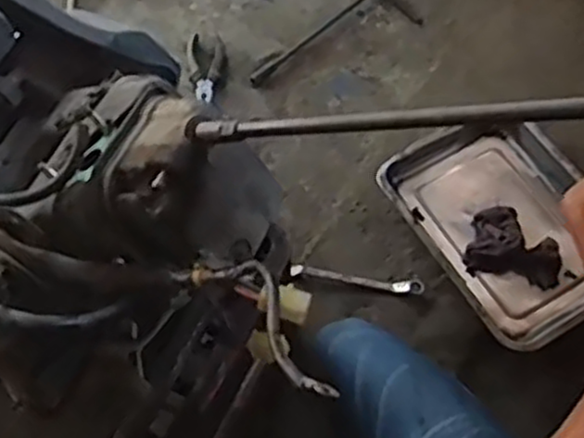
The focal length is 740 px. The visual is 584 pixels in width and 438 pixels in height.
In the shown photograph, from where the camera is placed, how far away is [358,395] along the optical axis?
0.845 metres

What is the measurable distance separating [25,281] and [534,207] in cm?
83.9

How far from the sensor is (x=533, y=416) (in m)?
0.874

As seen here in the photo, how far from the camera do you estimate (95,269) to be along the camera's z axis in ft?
1.645

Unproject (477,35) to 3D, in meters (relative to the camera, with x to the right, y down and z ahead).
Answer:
(0.325, -0.321, 1.309)

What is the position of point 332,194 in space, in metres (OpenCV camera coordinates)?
(0.064, -0.038, 1.174)

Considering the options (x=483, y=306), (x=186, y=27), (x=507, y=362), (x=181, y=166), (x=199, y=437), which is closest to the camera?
(x=181, y=166)

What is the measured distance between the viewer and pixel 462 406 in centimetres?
81.1

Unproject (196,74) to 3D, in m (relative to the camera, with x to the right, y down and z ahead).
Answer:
(-0.161, -0.244, 1.252)

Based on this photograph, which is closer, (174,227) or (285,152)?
(174,227)

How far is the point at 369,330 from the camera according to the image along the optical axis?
952mm

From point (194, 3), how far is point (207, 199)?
92.6 cm

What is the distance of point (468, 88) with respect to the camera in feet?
4.254

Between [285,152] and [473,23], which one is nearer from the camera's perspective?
[285,152]

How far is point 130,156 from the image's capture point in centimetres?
49.7

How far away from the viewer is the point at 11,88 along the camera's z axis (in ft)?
2.077

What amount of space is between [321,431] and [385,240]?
1.015 feet

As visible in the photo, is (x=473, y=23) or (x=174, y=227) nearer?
(x=174, y=227)

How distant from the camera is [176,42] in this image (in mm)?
1305

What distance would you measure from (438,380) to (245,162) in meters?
0.443

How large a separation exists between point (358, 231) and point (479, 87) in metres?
0.366

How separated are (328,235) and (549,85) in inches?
18.95

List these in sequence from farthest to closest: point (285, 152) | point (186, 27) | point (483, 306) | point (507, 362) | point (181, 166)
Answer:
point (186, 27) → point (285, 152) → point (483, 306) → point (507, 362) → point (181, 166)
